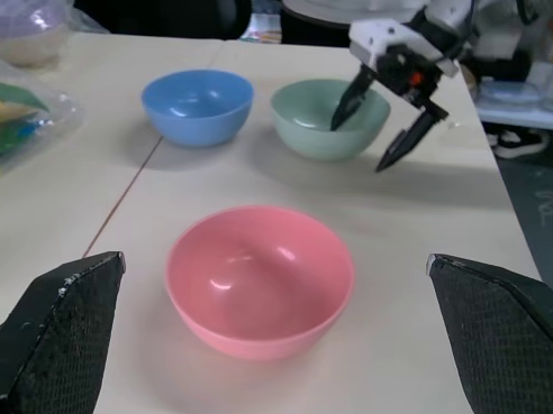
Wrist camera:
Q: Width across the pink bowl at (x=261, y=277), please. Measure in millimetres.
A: 121
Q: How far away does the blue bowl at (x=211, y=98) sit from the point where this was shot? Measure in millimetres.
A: 519
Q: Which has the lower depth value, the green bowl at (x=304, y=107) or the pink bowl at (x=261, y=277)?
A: pink bowl
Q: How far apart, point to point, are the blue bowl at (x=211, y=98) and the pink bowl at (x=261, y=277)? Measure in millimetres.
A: 268
